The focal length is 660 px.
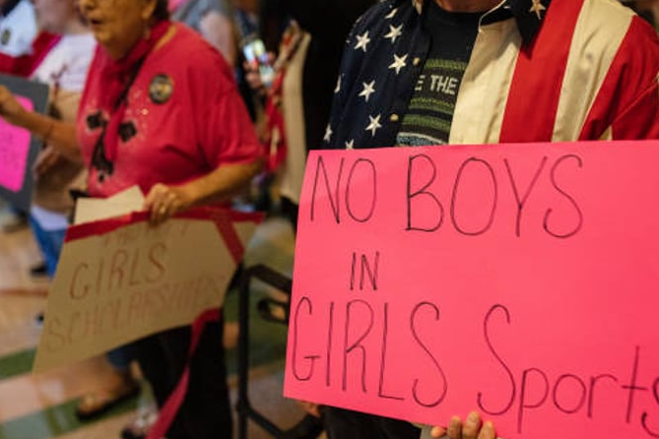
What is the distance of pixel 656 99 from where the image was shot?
79 centimetres

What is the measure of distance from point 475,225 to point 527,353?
0.16 meters

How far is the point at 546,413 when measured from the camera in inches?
29.2

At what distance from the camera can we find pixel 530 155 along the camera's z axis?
746 millimetres

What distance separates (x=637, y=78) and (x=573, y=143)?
152 millimetres

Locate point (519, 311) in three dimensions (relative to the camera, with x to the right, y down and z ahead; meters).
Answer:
(0.22, 0.11, 0.75)

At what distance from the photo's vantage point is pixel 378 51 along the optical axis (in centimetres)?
104

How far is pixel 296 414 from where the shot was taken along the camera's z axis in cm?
237

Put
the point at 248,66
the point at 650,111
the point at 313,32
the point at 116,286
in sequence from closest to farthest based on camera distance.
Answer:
1. the point at 650,111
2. the point at 116,286
3. the point at 313,32
4. the point at 248,66

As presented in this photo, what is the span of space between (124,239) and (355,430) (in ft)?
2.24

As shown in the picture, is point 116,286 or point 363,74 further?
point 116,286

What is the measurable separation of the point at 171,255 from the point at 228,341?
140 cm

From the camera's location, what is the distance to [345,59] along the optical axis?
1112mm

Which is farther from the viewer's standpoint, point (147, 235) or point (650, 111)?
point (147, 235)

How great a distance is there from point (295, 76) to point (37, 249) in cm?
251

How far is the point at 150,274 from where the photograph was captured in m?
1.54

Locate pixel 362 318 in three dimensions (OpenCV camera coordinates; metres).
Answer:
(0.04, 0.13, 0.86)

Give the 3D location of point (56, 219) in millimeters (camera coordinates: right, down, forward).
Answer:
(-940, -1, 2310)

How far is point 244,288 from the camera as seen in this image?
169 cm

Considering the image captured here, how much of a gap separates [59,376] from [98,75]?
1.45m

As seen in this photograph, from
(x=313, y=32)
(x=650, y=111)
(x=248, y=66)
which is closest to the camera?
(x=650, y=111)

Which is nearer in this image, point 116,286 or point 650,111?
point 650,111

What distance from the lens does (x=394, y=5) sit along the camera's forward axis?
3.46ft
